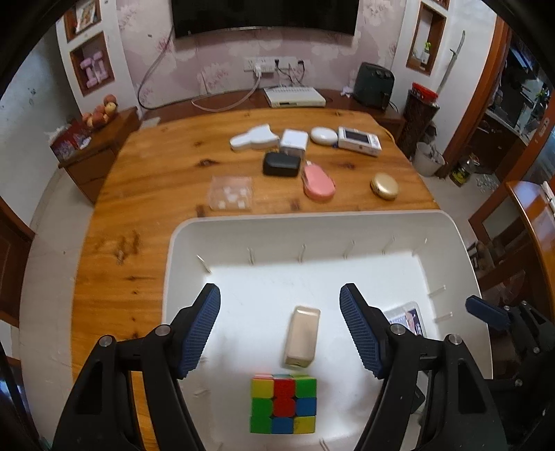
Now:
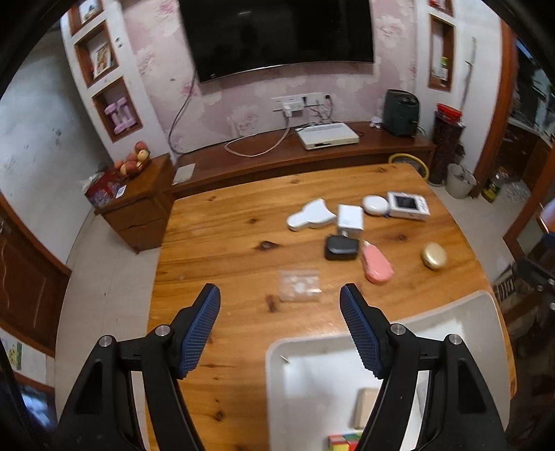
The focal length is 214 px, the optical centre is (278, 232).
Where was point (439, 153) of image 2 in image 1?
[408, 129]
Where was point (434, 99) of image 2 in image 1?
[410, 78]
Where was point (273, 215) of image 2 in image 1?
[219, 140]
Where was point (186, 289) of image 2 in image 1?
[124, 204]
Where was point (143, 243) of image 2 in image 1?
hidden
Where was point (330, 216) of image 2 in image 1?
[273, 137]
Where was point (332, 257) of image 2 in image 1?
[270, 172]
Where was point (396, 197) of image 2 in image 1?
[347, 131]
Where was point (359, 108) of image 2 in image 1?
[331, 76]
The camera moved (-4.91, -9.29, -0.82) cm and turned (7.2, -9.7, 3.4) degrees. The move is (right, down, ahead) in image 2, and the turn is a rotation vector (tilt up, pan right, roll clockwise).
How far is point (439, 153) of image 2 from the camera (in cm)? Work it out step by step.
Same point in image 1: (408, 129)
Lens distortion: too large to triangulate
Depth ≈ 109.4 cm
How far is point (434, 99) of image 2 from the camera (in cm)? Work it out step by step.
Same point in image 1: (410, 78)
Lens distortion: too large to triangulate
Depth ≈ 100.8 cm
